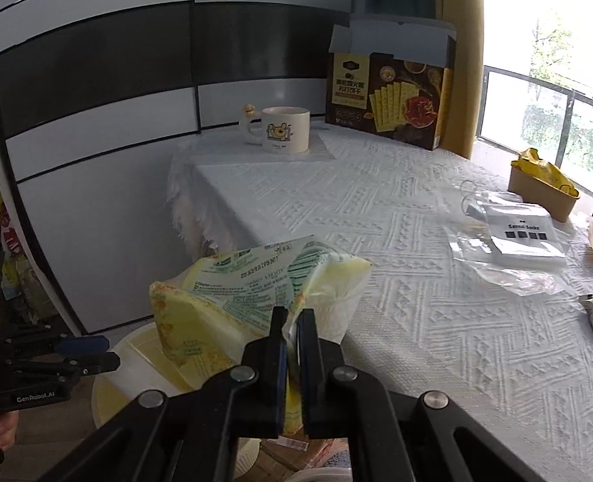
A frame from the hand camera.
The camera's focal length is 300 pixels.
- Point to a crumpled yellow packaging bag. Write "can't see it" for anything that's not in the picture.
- [238, 295]
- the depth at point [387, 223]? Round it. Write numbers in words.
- thirty-five centimetres
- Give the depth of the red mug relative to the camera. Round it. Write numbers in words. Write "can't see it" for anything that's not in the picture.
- can't see it
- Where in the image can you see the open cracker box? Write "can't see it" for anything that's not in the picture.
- [390, 98]
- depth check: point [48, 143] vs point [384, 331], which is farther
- point [48, 143]
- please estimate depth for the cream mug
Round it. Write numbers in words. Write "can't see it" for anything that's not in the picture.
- fifty-four centimetres
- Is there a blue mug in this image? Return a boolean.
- false
